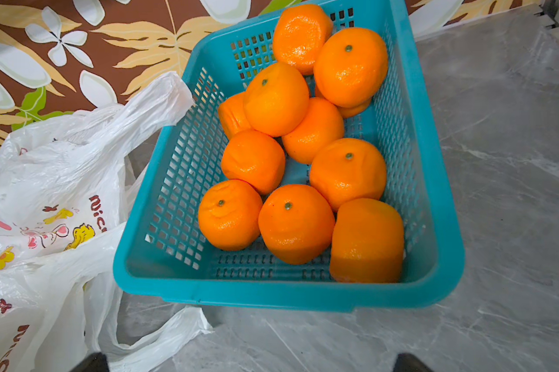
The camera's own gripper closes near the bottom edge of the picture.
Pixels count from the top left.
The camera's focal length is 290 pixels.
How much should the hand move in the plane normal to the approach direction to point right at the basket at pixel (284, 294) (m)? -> right: 0.022 meters and down: 0.049 meters
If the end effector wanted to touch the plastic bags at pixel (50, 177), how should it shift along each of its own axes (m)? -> left: 0.252 meters, down: 0.049 meters and forward: 0.278 meters
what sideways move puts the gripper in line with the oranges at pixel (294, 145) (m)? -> right: 0.050 meters
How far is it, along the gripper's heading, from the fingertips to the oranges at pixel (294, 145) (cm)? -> about 26.9 centimeters
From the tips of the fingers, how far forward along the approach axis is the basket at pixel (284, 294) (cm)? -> about 8.6 centimeters
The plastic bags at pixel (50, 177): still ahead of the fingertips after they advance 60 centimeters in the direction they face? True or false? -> false
